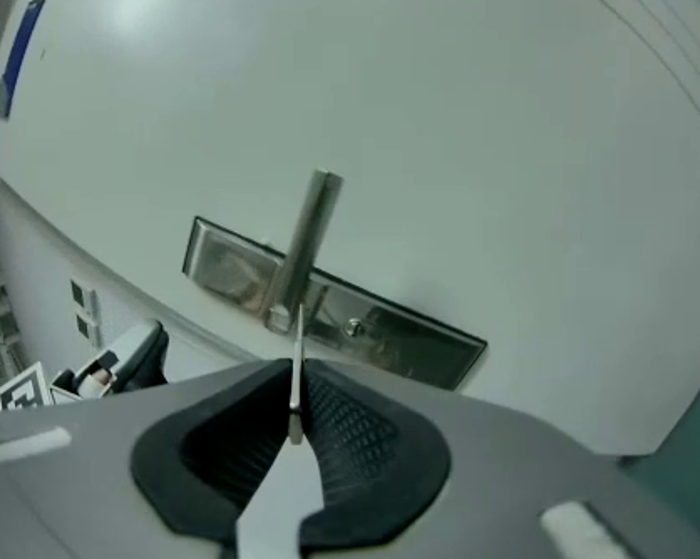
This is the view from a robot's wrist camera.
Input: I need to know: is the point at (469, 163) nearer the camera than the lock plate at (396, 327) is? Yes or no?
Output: yes
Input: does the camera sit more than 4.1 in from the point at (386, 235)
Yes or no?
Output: yes
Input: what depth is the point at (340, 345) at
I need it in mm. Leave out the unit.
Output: 261
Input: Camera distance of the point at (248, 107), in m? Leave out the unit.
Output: 0.189
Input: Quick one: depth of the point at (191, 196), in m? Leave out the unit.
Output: 0.220
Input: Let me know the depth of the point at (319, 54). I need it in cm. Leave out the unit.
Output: 17.2
